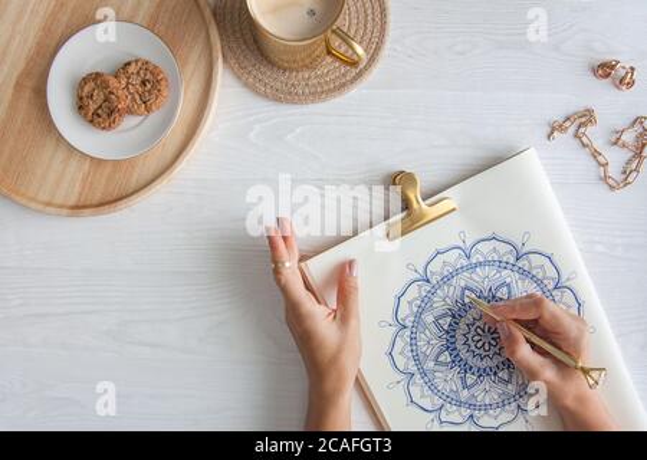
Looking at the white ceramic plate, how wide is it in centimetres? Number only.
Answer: 12.0
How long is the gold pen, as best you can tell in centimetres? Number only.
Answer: 14.0
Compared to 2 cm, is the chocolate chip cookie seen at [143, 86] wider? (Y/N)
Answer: Y
